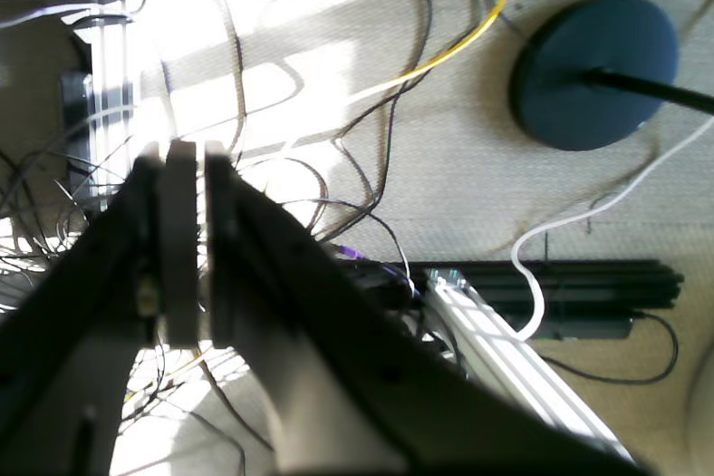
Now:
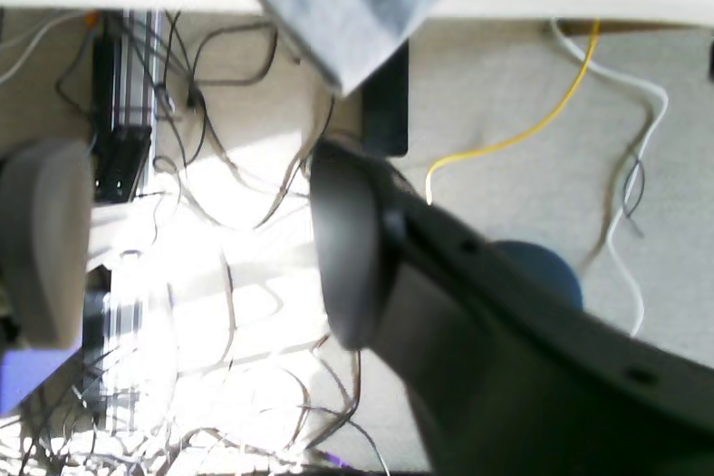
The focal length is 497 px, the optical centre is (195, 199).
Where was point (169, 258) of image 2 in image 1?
[164, 30]
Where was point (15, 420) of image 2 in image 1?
[4, 221]
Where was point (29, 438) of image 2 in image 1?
[22, 238]
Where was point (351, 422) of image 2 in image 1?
[371, 215]
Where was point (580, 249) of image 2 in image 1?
[687, 8]
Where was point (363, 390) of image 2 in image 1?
[389, 182]
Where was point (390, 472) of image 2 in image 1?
[409, 263]
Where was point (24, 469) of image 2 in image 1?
[23, 266]
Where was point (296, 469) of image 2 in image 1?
hidden
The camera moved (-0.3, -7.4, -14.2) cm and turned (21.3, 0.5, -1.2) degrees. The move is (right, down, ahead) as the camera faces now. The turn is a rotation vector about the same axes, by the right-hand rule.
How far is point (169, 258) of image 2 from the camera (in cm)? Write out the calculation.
Match in image 1: (164, 30)
Lens distortion: small
With the camera's turn undone = (164, 30) rotated by (-21.3, -0.5, 1.2) degrees = (163, 220)
Parallax in y = 220 - 258 = -38 px
Pixels from centre = 220 - 199 = 21 px
Depth = (focal length * move down - pixels from centre * move ahead) / parallax = (497 * (-7.4) - 21 * (-14.2)) / (-38) = (-3677.8 - (-298.2)) / (-38) = -3379.6 / (-38) = 88.9 cm
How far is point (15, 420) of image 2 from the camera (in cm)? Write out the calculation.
Match in image 1: (4, 221)
Lens distortion: small
With the camera's turn undone = (4, 221) rotated by (-21.3, -0.5, 1.2) degrees = (-21, 414)
Parallax in x = -21 - 15 = -36 px
Pixels from centre = -21 - 195 = -216 px
Depth = (focal length * move right - pixels from centre * move ahead) / parallax = (497 * (-0.3) - (-216) * (-14.2)) / (-36) = (-149.1 - 3067.2) / (-36) = -3216.3 / (-36) = 89.3 cm
